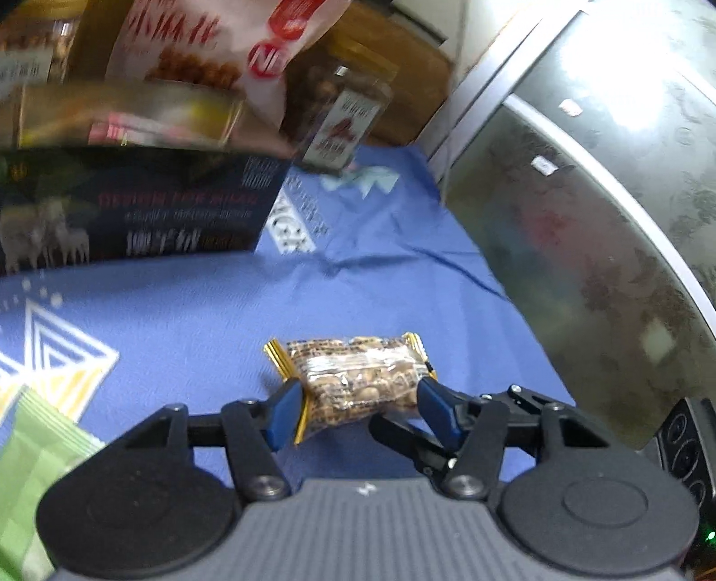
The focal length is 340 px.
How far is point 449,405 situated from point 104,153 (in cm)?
18.1

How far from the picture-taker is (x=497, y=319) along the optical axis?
0.37 meters

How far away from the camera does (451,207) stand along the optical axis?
1.882ft

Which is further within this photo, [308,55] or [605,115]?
[605,115]

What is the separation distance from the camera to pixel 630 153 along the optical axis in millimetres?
343

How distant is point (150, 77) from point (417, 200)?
0.36 meters

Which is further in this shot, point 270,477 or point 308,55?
point 308,55

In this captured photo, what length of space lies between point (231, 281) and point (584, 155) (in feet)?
1.66

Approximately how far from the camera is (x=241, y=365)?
6.63 inches

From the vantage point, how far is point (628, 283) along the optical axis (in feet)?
1.22

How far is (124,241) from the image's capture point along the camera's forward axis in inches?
6.10

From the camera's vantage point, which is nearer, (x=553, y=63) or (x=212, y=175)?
(x=212, y=175)

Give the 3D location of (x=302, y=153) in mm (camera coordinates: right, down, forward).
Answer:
(-64, -156, 356)

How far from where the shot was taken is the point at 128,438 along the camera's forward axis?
0.220ft

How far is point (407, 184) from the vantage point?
46.5 centimetres

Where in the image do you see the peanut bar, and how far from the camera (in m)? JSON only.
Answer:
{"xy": [358, 384], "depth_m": 0.142}

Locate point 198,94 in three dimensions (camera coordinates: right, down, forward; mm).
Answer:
(-129, -161, 217)

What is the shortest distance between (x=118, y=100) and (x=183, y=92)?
0.05 metres
